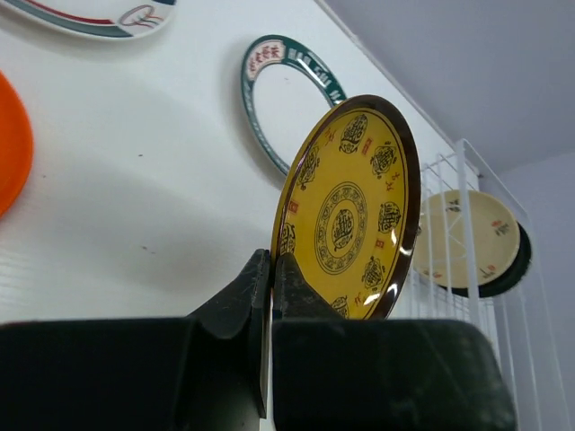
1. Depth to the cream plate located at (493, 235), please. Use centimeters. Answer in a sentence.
The cream plate located at (493, 235) has a depth from the camera of 47.5 cm.
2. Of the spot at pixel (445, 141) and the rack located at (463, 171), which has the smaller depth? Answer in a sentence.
Comparing the spot at pixel (445, 141) and the rack located at (463, 171), the smaller distance from the camera belongs to the rack located at (463, 171).
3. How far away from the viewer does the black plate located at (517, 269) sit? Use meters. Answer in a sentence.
The black plate located at (517, 269) has a depth from the camera of 0.471 m.
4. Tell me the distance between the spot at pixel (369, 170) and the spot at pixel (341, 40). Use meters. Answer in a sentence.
The segment joining the spot at pixel (369, 170) and the spot at pixel (341, 40) has a length of 0.435 m.
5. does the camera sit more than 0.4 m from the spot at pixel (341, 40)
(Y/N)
Y
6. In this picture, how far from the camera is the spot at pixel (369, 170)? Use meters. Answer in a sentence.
From the viewpoint of this photo, the spot at pixel (369, 170) is 0.220 m away.
